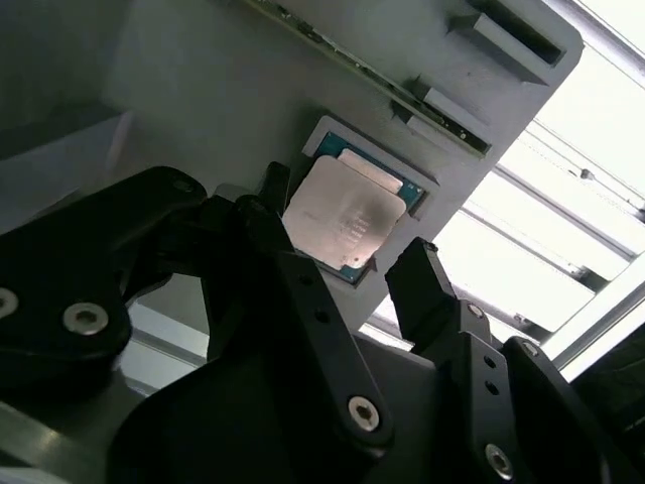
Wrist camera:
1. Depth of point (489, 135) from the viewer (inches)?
5.6 inches
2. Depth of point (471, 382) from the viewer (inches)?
3.2 inches
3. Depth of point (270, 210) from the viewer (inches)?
4.5 inches
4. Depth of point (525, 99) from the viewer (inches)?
6.2 inches
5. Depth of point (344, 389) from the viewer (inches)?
2.5 inches
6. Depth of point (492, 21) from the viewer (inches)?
4.9 inches
